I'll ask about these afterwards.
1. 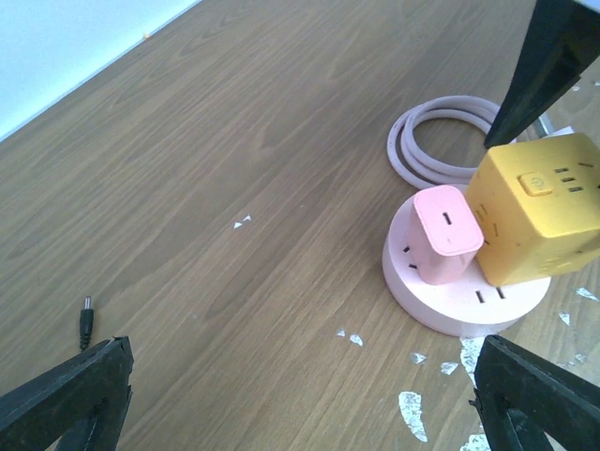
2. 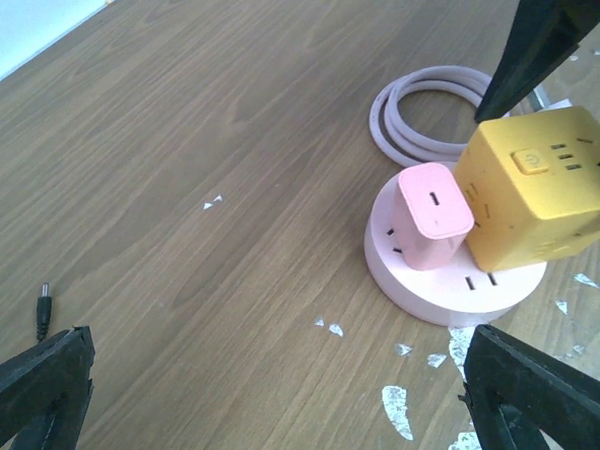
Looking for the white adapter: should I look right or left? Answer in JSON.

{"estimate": "right"}

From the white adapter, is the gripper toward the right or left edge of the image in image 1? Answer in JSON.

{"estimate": "left"}

